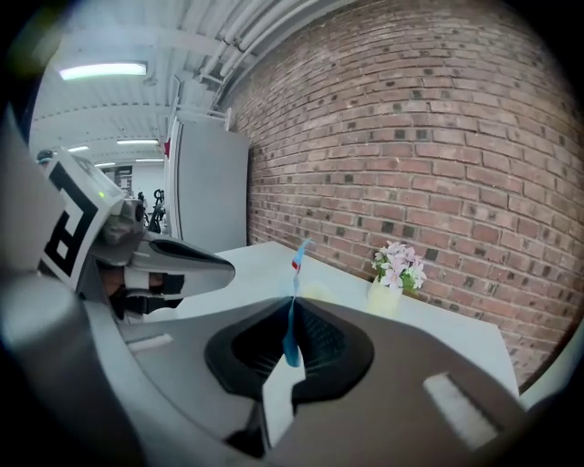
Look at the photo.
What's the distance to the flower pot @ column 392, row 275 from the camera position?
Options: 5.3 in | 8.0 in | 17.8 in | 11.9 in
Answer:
11.9 in
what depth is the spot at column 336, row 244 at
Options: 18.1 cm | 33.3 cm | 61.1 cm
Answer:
61.1 cm
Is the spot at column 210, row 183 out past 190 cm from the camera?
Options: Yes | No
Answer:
No
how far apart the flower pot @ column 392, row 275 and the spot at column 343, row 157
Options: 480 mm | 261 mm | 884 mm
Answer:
480 mm
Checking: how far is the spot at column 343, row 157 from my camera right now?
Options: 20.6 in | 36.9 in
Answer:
20.6 in
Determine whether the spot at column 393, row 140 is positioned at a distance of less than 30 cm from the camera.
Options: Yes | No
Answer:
No
